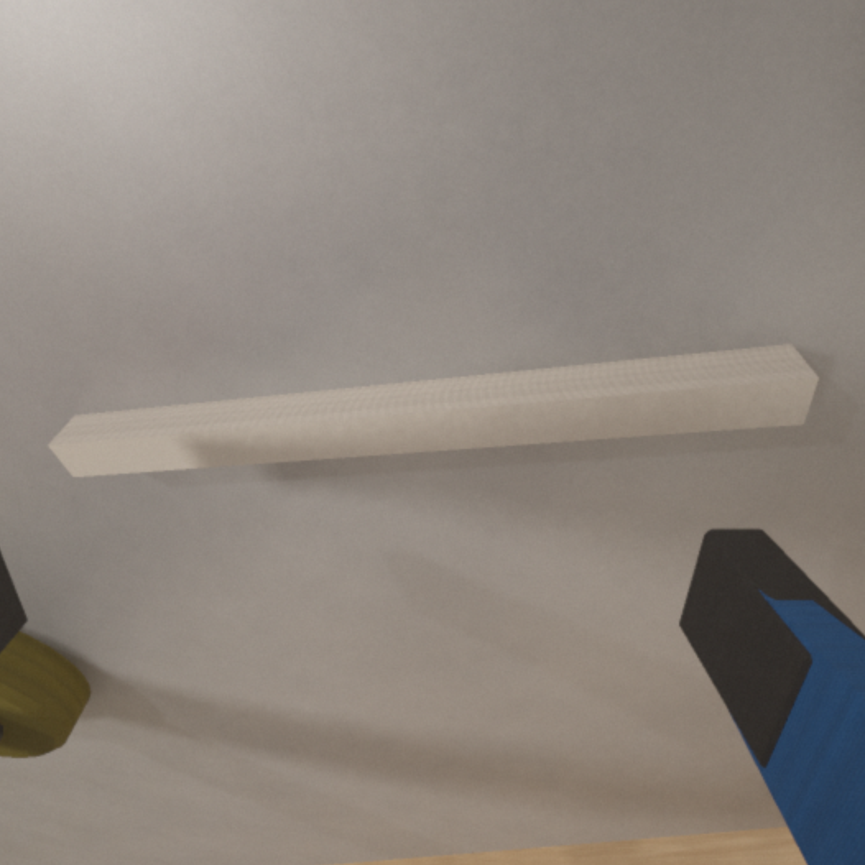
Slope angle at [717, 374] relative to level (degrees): 90
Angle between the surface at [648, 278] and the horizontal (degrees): 0
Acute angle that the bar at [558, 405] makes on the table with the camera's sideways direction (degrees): 9
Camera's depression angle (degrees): 49
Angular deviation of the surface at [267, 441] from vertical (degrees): 90
